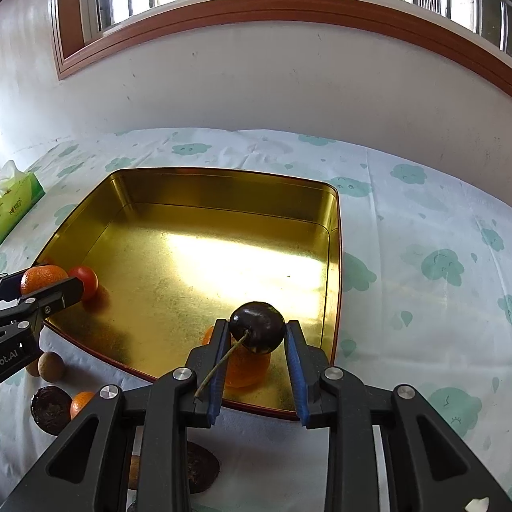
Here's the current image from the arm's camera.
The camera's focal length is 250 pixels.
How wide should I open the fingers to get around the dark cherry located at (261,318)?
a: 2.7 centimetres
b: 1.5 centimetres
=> a: 2.7 centimetres
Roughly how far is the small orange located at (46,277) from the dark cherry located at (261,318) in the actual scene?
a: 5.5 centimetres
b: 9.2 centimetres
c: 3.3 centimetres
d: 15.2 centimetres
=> d: 15.2 centimetres
